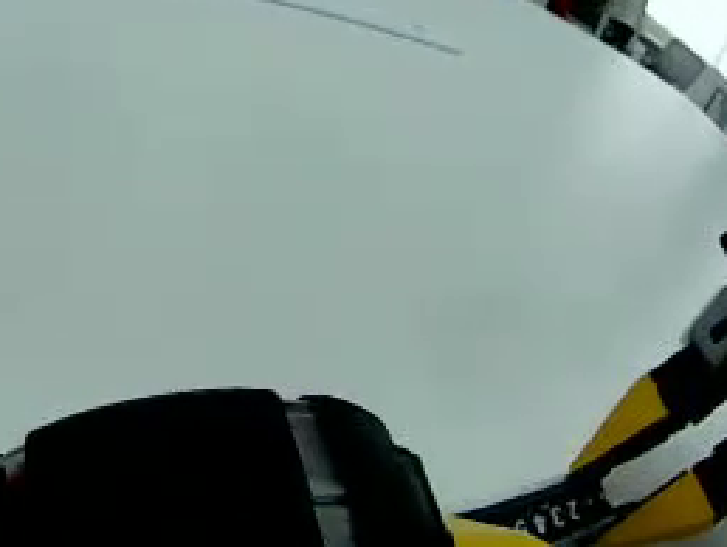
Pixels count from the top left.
Query: How far does point <412, 218> lie from the point of view of this shot, in inches? Just the number.
Result: 11.2
Query: If I'm looking through this camera, how far away is point <204, 18>, in inches? Just the number.
Result: 13.9
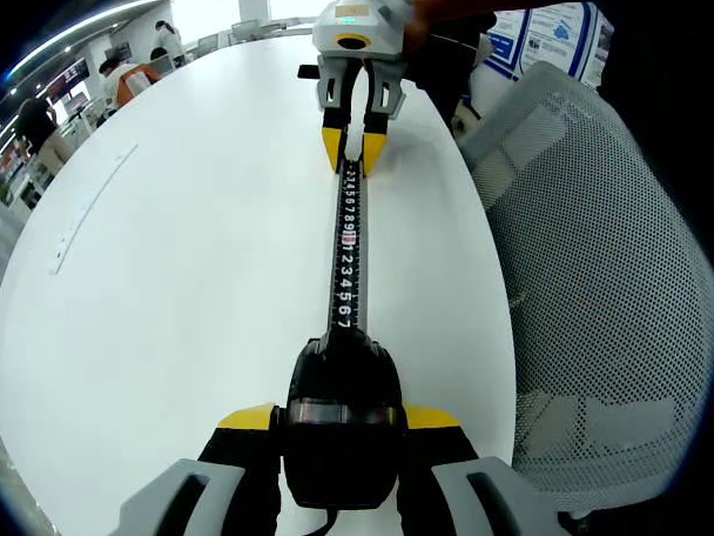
Query: How far does point <445, 316> lie from the point of view of this shot, in inches? Just the number.
Result: 6.9
Query: If I'm looking through this camera, how far away is point <435, 229>, in inches? Just the number.
Result: 8.5
